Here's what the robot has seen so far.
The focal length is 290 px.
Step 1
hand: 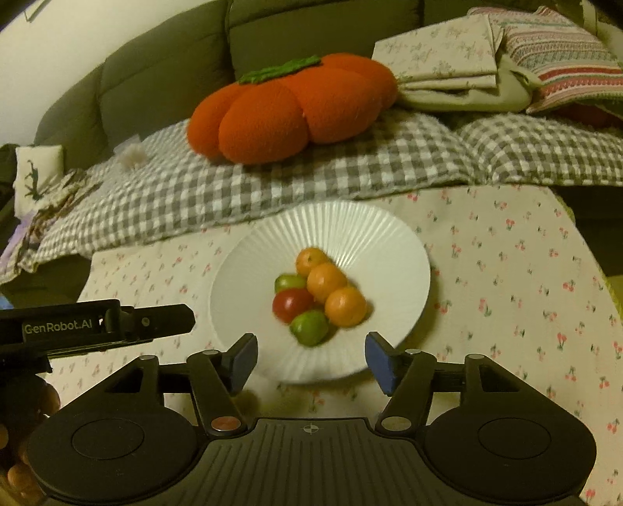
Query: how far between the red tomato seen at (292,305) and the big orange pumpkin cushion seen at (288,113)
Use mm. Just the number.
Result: 246
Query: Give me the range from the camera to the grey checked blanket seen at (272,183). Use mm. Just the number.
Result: 396
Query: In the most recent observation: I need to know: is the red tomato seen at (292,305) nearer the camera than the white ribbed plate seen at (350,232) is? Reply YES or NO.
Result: YES.
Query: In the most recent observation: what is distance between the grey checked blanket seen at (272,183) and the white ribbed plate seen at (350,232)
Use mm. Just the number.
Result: 151
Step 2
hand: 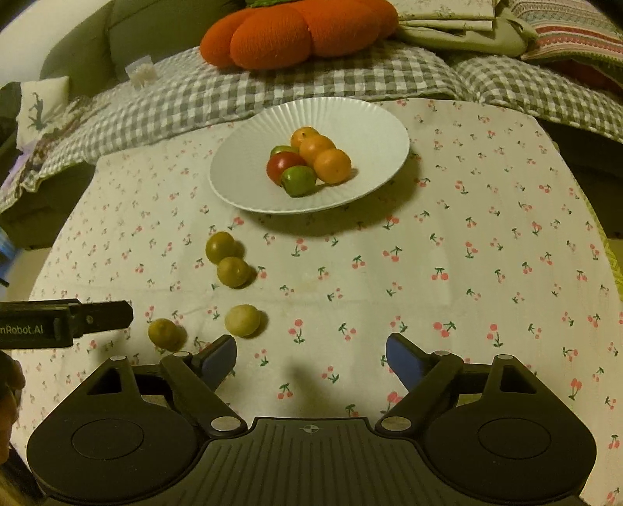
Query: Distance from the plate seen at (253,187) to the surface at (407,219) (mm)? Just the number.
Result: 154
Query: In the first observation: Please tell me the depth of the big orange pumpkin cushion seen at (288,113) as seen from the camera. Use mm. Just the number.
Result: 334
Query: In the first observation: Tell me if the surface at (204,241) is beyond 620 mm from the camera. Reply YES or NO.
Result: NO.
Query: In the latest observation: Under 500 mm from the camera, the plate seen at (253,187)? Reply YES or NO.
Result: YES.
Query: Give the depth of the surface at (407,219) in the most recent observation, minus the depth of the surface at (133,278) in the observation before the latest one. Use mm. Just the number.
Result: -147
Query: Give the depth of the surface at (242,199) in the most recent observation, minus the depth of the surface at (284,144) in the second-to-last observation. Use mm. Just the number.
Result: -100
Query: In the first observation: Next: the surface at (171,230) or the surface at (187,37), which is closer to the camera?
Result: surface at (171,230)
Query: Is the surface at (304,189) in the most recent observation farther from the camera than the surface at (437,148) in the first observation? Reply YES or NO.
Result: NO.
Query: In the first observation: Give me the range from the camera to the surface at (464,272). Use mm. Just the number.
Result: 272
